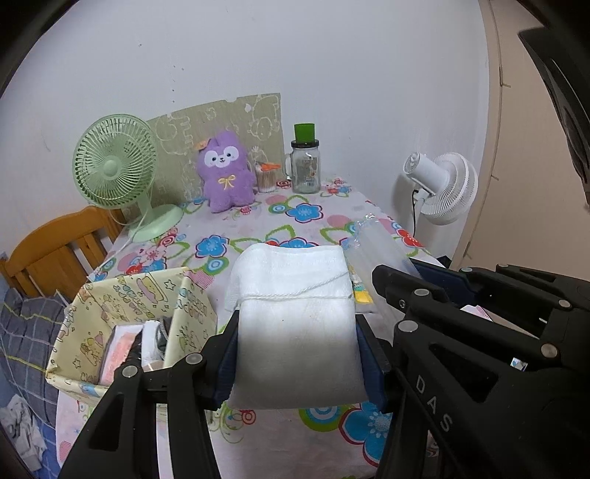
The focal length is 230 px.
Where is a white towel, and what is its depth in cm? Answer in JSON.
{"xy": [298, 346], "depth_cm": 9.6}
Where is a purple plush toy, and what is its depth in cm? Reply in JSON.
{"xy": [222, 163], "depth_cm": 51.5}
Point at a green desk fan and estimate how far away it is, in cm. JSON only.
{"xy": [115, 155], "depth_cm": 31.0}
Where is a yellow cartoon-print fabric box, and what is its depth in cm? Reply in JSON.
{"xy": [136, 298], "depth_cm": 24.1}
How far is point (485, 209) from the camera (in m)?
0.90
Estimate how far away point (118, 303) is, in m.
0.24
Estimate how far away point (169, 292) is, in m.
0.24
